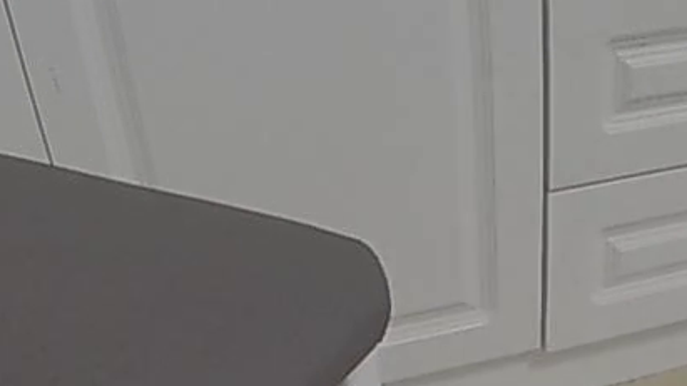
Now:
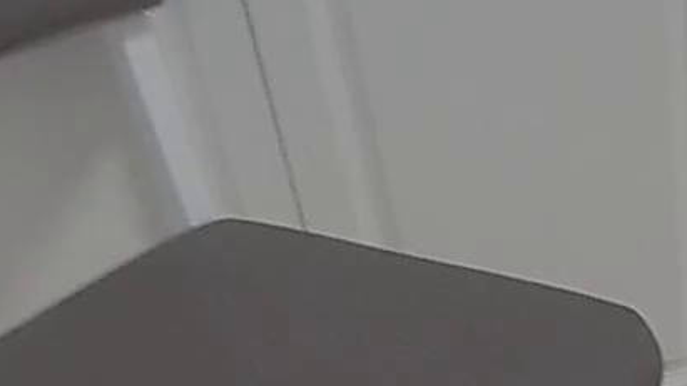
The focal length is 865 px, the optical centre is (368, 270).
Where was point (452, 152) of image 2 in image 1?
[210, 80]
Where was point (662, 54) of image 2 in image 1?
out of view
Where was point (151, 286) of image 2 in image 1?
out of view
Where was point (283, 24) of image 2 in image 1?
out of view
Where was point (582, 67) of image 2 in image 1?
out of view
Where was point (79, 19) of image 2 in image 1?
out of view
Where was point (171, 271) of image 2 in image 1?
out of view
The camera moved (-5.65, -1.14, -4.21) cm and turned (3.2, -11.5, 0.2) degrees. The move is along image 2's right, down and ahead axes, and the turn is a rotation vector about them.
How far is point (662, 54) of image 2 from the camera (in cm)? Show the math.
Same point in image 1: out of view, so can't triangulate
Depth by eye ≈ 66.5 cm
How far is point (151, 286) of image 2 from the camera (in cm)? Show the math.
Same point in image 1: out of view, so can't triangulate
Depth by eye ≈ 54.5 cm
